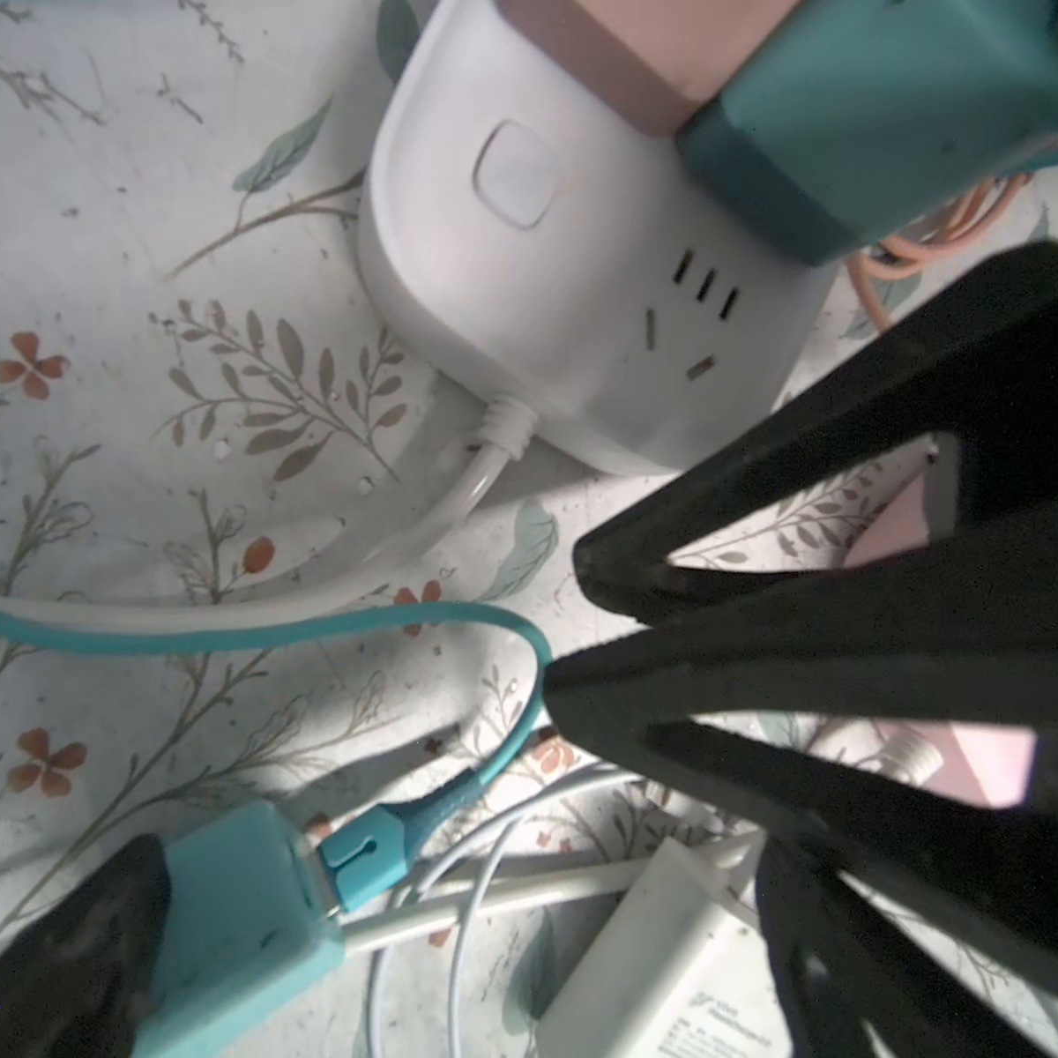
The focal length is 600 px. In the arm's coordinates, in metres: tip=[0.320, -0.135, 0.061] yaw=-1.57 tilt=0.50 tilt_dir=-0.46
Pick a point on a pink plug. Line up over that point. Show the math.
Pink plug: pixel (629, 46)
Going straight down, the gripper lands at: (403, 750)
Gap right in the image ≈ 0.031 m
Gap up in the image ≈ 0.127 m
Image right, in the arm's axes = (cos(yaw), sin(yaw)) = (cos(-1.57), sin(-1.57)) = (0.001, -1.000)
Image up, in the arm's axes = (-sin(yaw), cos(yaw)) = (1.000, 0.001)
Move = gap right × image right + gap up × image up = 0.031 × (0.001, -1.000) + 0.127 × (1.000, 0.001) = (0.127, -0.031) m
Goal = tip + move = (0.320, -0.135) + (0.127, -0.031) = (0.447, -0.166) m
Distance to move = √(0.127² + (-0.031)²) = 0.131 m
Lined up before the move (within 0.02 m)? 0.131 ≥ 0.02, so no
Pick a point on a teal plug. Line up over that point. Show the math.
Teal plug: pixel (897, 112)
Going straight down, the gripper lands at: (403, 750)
Gap right in the image ≈ 0.065 m
Gap up in the image ≈ 0.110 m
Image right, in the arm's axes = (cos(yaw), sin(yaw)) = (cos(-1.57), sin(-1.57)) = (0.001, -1.000)
Image up, in the arm's axes = (-sin(yaw), cos(yaw)) = (1.000, 0.001)
Move = gap right × image right + gap up × image up = 0.065 × (0.001, -1.000) + 0.110 × (1.000, 0.001) = (0.110, -0.065) m
Goal = tip + move = (0.320, -0.135) + (0.110, -0.065) = (0.430, -0.200) m
Distance to move = √(0.110² + (-0.065)²) = 0.128 m
Lined up before the move (within 0.02 m)? 0.128 ≥ 0.02, so no
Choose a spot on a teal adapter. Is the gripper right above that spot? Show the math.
Teal adapter: pixel (236, 905)
Going straight down, the gripper lands at: (403, 750)
Gap right in the image ≈ -0.034 m
Gap up in the image ≈ -0.008 m
Image right, in the arm's axes = (cos(yaw), sin(yaw)) = (cos(-1.57), sin(-1.57)) = (0.001, -1.000)
Image up, in the arm's axes = (-sin(yaw), cos(yaw)) = (1.000, 0.001)
Move = gap right × image right + gap up × image up = -0.034 × (0.001, -1.000) + (-0.008) × (1.000, 0.001) = (-0.008, 0.034) m
Goal = tip + move = (0.320, -0.135) + (-0.008, 0.034) = (0.312, -0.101) m
Distance to move = √((-0.008)² + 0.034²) = 0.035 m
Lined up (within 0.02 m)? 0.035 ≥ 0.02, so no
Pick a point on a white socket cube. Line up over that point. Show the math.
White socket cube: pixel (576, 275)
Going straight down, the gripper lands at: (403, 750)
Gap right in the image ≈ 0.029 m
Gap up in the image ≈ 0.096 m
Image right, in the arm's axes = (cos(yaw), sin(yaw)) = (cos(-1.57), sin(-1.57)) = (0.001, -1.000)
Image up, in the arm's axes = (-sin(yaw), cos(yaw)) = (1.000, 0.001)
Move = gap right × image right + gap up × image up = 0.029 × (0.001, -1.000) + 0.096 × (1.000, 0.001) = (0.096, -0.029) m
Goal = tip + move = (0.320, -0.135) + (0.096, -0.029) = (0.416, -0.164) m
Distance to move = √(0.096² + (-0.029)²) = 0.100 m
Lined up before the move (within 0.02 m)? 0.100 ≥ 0.02, so no
